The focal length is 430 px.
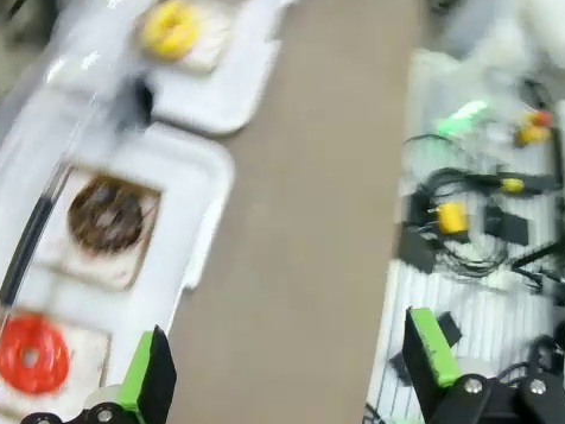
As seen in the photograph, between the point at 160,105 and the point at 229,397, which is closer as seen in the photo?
the point at 229,397

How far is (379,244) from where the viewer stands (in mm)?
597

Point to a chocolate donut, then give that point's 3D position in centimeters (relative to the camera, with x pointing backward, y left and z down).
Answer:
[108, 215], at (-47.8, 20.3, 0.5)

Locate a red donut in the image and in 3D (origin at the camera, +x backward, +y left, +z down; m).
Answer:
(31, 353), at (-0.397, 0.270, 0.157)

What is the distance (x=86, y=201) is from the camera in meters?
0.477

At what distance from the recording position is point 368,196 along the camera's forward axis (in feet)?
2.026

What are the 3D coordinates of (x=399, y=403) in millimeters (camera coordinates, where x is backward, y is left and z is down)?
(-671, -204, 325)

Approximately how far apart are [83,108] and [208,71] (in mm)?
269

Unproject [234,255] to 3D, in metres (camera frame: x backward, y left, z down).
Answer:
(-0.535, 0.060, 0.055)

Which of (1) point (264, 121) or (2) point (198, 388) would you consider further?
(1) point (264, 121)

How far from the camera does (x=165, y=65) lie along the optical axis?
583 millimetres

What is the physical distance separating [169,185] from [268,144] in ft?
0.508

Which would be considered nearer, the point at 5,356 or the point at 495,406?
the point at 495,406

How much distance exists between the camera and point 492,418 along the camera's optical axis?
0.088 meters

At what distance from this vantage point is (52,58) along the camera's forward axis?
0.365m

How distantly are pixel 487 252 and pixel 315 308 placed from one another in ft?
1.559

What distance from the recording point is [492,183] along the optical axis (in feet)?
2.779

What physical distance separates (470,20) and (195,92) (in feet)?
6.463

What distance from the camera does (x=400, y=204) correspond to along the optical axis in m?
0.630
